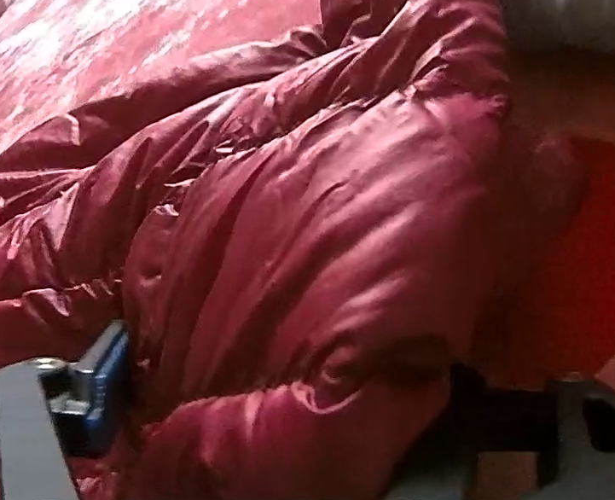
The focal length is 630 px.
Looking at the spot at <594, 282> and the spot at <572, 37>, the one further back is the spot at <572, 37>.
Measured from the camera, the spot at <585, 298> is 16.9 centimeters away.
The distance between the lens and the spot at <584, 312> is 16.7 centimeters.
